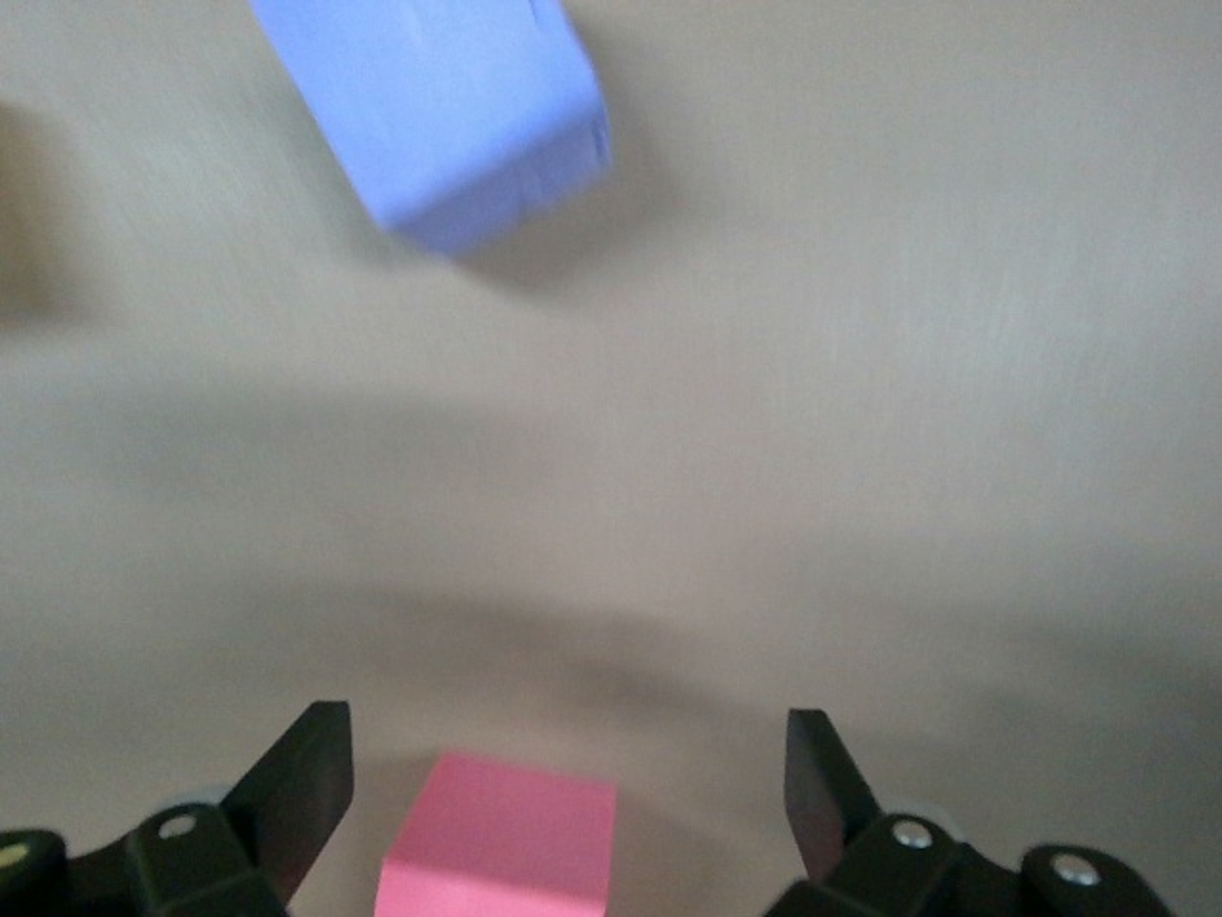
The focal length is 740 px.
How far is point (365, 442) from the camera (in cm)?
23.4
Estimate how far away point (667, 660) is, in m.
0.24
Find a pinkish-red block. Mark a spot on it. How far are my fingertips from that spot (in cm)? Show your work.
Where the fingertips would meet: pixel (570, 746), depth: about 16.4 cm
Pinkish-red block: pixel (501, 841), depth: about 20.6 cm
Forward = object depth - fingertip depth = 20.6 - 16.4 = 4.2 cm
Right of the fingertips: about -2.2 cm
Down from the fingertips: about 4.3 cm
Straight-line distance = sqrt(forward^2 + right^2 + down^2) = sqrt(4.2^2 + (-2.2)^2 + 4.3^2) = 6.4 cm
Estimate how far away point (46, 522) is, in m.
0.24
